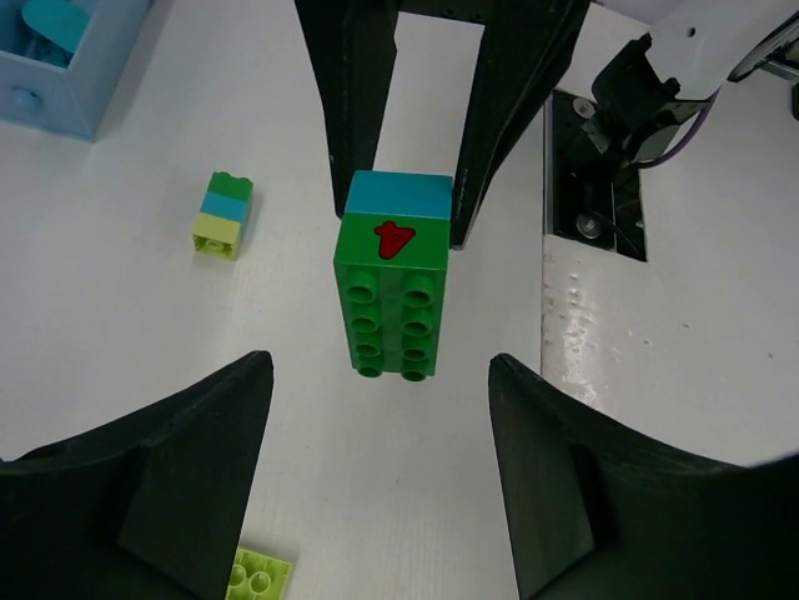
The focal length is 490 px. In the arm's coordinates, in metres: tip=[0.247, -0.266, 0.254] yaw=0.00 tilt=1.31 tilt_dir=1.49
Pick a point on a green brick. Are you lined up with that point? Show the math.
Green brick: at (392, 296)
Going straight down, the gripper lands at: (363, 378)
Offset right in the picture: about 0.000 m
Offset up in the picture: about 0.014 m
Picture right, in the arm's axes = (cos(yaw), sin(yaw)) = (cos(0.00), sin(0.00)) = (1.000, 0.000)
Picture up, in the arm's axes = (-sin(yaw), cos(yaw)) = (0.000, 1.000)
Move = offset right * picture right + offset up * picture up = 0.000 * (1.000, 0.000) + 0.014 * (0.000, 1.000) = (0.000, 0.014) m
Goal = tip + move = (0.247, -0.266) + (0.000, 0.014) = (0.247, -0.252) m
Length of the move = sqrt(0.000^2 + 0.014^2) = 0.014 m
Lined up (within 0.02 m)? 0.014 < 0.02, so yes
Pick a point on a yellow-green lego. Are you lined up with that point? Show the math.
Yellow-green lego: at (259, 575)
Going straight down, the gripper lands at: (363, 378)
Offset right in the picture: about -0.019 m
Offset up in the picture: about -0.076 m
Picture right, in the arm's axes = (cos(yaw), sin(yaw)) = (cos(0.00), sin(0.00)) = (1.000, 0.000)
Picture up, in the arm's axes = (-sin(yaw), cos(yaw)) = (0.000, 1.000)
Move = offset right * picture right + offset up * picture up = -0.019 * (1.000, 0.000) + (-0.076) * (0.000, 1.000) = (-0.019, -0.076) m
Goal = tip + move = (0.247, -0.266) + (-0.019, -0.076) = (0.228, -0.342) m
Length of the move = sqrt((-0.019)^2 + (-0.076)^2) = 0.078 m
Lined up (within 0.02 m)? 0.078 >= 0.02, so no
